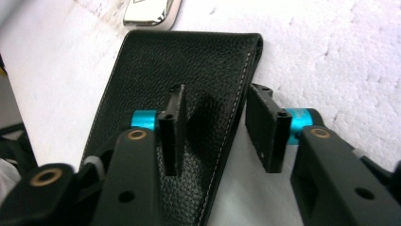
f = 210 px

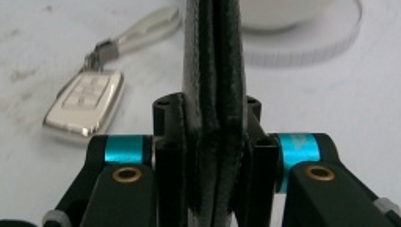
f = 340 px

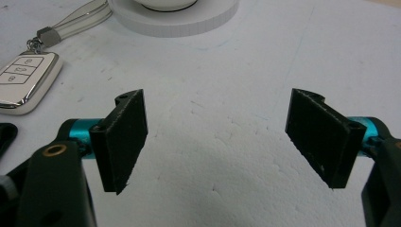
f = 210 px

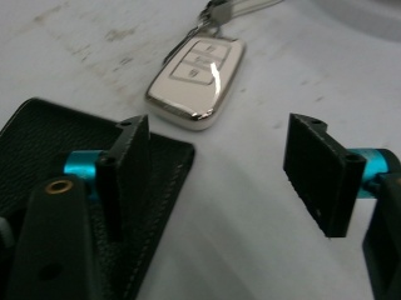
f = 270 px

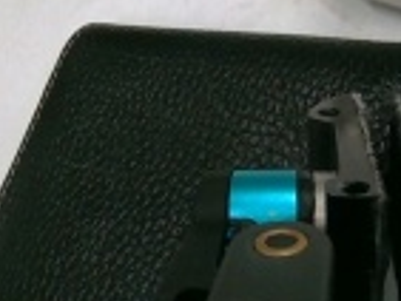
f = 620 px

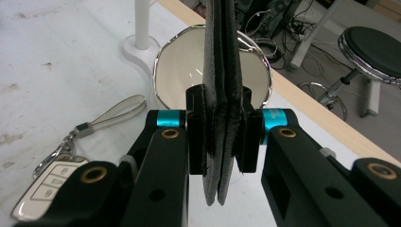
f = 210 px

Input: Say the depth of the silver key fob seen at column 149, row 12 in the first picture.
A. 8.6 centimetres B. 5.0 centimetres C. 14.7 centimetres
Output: C.
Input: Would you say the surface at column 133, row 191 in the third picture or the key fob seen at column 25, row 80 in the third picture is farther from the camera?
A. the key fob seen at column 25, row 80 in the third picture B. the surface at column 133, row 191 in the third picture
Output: A.
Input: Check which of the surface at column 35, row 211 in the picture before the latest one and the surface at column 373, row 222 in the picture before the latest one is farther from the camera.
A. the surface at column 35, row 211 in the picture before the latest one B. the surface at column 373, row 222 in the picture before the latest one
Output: A.
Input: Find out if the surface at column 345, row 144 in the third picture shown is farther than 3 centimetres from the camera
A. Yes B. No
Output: A.
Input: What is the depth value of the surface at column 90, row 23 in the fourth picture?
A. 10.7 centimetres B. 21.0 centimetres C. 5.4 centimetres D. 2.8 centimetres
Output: B.
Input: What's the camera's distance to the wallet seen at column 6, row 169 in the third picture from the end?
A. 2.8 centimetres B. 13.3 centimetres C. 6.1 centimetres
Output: B.
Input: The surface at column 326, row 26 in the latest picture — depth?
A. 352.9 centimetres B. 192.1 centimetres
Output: B.
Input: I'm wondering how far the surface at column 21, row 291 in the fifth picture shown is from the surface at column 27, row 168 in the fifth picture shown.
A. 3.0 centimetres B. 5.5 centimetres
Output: A.
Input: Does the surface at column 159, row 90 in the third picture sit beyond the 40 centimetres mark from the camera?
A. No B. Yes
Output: A.
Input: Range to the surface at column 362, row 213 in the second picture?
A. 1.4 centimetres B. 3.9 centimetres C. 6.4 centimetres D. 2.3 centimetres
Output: C.
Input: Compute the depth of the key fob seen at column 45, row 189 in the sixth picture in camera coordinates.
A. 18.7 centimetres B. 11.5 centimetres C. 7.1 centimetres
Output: A.
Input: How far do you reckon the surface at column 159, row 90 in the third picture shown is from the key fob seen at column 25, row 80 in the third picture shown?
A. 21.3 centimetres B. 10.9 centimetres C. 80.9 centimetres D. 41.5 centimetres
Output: B.
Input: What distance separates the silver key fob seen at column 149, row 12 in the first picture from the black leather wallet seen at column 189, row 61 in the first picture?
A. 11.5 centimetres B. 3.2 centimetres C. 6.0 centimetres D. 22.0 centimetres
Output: C.
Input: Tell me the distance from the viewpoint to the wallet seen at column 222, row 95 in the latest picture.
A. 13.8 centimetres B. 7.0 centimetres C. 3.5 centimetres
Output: B.
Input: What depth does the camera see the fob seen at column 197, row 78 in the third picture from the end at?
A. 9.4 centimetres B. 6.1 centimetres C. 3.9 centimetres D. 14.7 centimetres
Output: D.
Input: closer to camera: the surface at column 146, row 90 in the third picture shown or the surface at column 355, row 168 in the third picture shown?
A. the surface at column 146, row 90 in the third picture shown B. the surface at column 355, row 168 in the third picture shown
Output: B.
